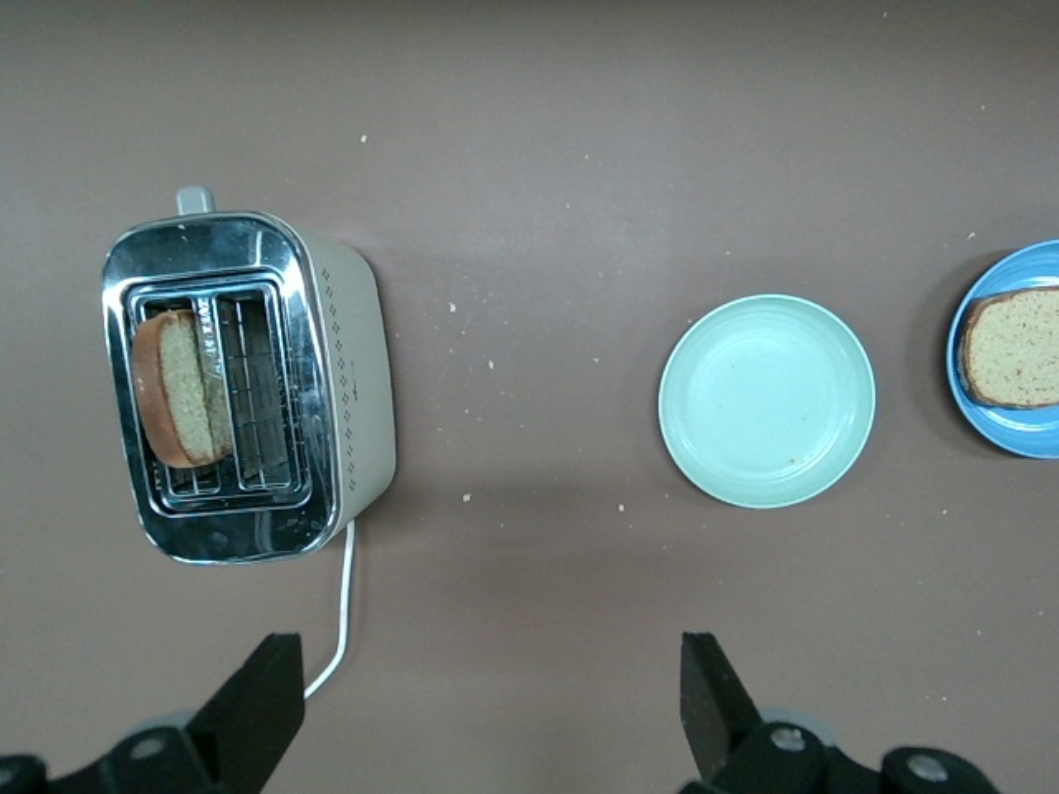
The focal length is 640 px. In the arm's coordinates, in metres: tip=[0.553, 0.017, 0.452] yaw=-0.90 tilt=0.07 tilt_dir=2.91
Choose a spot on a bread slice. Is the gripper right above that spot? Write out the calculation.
Bread slice: at (186, 417)
Where the gripper would land: (551, 405)
Gap right in the image ~ -0.231 m
Gap up in the image ~ 0.024 m
Image right, in the arm's axes = (cos(yaw), sin(yaw)) = (cos(-0.90), sin(-0.90)) = (0.622, -0.783)
Image up, in the arm's axes = (-sin(yaw), cos(yaw)) = (0.783, 0.622)
Move = gap right * image right + gap up * image up = -0.231 * (0.622, -0.783) + 0.024 * (0.783, 0.622) = (-0.125, 0.196) m
New position = tip + move = (0.553, 0.017) + (-0.125, 0.196) = (0.428, 0.213) m
Length of the move = sqrt((-0.125)**2 + 0.196**2) = 0.232 m
Lined up (within 0.02 m)? 0.232 >= 0.02, so no
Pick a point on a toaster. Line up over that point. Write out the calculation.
Toaster: at (282, 298)
Where the gripper would land: (551, 405)
Gap right in the image ~ -0.177 m
Gap up in the image ~ 0.100 m
Image right, in the arm's axes = (cos(yaw), sin(yaw)) = (cos(-0.90), sin(-0.90)) = (0.622, -0.783)
Image up, in the arm's axes = (-sin(yaw), cos(yaw)) = (0.783, 0.622)
Move = gap right * image right + gap up * image up = -0.177 * (0.622, -0.783) + 0.100 * (0.783, 0.622) = (-0.032, 0.201) m
New position = tip + move = (0.553, 0.017) + (-0.032, 0.201) = (0.521, 0.218) m
Length of the move = sqrt((-0.032)**2 + 0.201**2) = 0.204 m
Lined up to begin with (within 0.02 m)? 0.204 >= 0.02, so no
